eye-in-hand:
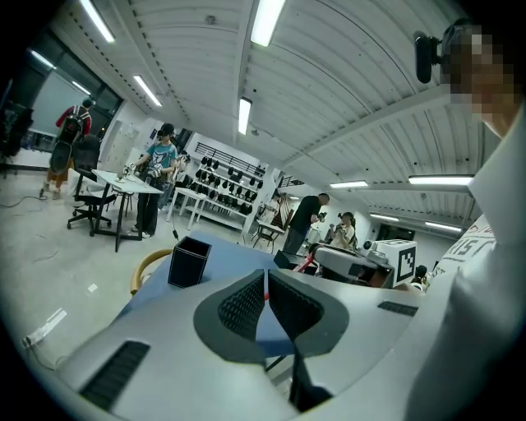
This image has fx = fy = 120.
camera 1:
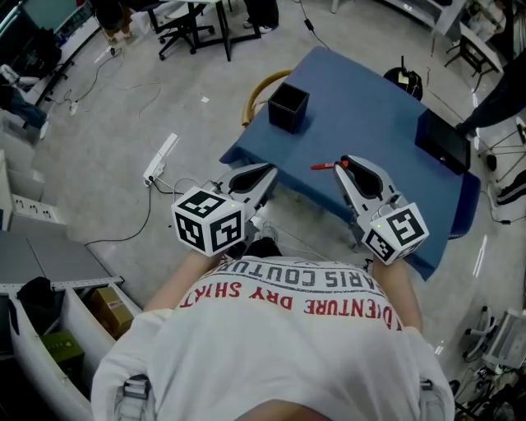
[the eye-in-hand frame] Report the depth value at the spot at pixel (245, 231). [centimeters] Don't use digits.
three hundred ninety-two centimetres
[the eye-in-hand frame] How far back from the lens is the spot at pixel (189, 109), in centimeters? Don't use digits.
two hundred sixty-nine centimetres
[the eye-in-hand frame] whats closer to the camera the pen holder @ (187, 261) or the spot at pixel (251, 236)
the pen holder @ (187, 261)
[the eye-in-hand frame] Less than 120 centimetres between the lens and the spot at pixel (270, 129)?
no
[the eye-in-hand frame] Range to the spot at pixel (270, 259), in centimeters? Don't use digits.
seventy-four centimetres
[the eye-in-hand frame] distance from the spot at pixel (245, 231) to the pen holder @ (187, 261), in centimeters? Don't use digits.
three hundred seventy-two centimetres
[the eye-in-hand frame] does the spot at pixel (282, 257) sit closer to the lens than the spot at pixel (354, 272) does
no
